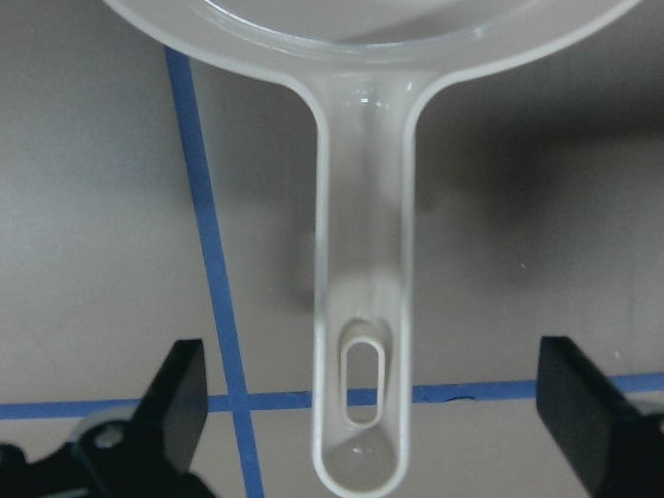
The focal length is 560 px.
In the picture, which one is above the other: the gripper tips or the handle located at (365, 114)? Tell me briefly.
In the picture, the handle located at (365, 114) is above the gripper tips.
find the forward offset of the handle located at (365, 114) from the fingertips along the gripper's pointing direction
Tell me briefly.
Something like 3.1 cm.
